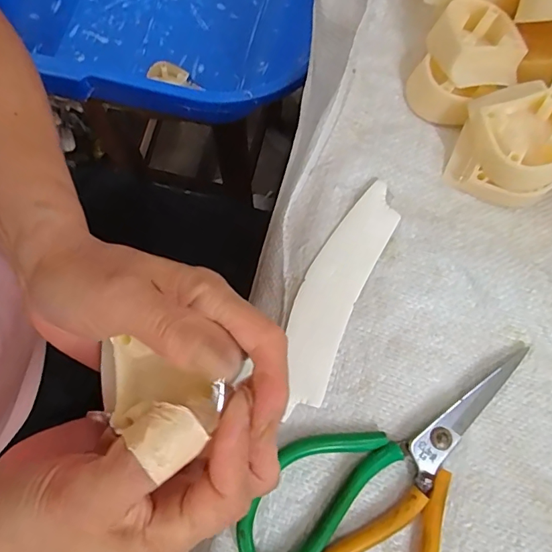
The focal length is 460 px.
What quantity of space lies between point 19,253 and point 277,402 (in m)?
0.131

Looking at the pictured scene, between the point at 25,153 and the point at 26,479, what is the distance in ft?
0.484

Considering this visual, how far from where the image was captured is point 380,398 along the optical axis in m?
0.269

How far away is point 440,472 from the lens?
253mm

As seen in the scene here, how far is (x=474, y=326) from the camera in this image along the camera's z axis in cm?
28.6

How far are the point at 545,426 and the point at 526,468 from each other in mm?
28

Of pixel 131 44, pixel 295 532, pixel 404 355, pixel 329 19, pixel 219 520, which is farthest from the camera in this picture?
pixel 131 44

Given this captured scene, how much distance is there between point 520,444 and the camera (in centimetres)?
27.1

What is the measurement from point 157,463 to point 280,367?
56 mm

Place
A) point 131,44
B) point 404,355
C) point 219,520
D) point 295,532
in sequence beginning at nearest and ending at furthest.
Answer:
1. point 219,520
2. point 295,532
3. point 404,355
4. point 131,44

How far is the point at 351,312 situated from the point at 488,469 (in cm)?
11.5

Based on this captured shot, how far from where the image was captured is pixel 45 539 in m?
0.150

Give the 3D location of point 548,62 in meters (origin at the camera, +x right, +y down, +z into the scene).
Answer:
(0.170, -0.133, 0.305)

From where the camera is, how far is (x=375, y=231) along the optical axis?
29.1 cm

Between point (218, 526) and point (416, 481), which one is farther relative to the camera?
point (416, 481)

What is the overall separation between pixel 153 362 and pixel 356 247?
6.18 inches

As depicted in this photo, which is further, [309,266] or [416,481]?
[309,266]

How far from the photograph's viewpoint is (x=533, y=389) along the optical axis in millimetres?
282

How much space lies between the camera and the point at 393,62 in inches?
12.87

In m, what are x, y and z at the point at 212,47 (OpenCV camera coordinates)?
(-0.087, -0.310, 0.627)

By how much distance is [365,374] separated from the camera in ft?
0.893

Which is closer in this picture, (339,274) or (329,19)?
(339,274)

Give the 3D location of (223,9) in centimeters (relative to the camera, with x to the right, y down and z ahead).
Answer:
(-7.4, -36.8, 64.0)
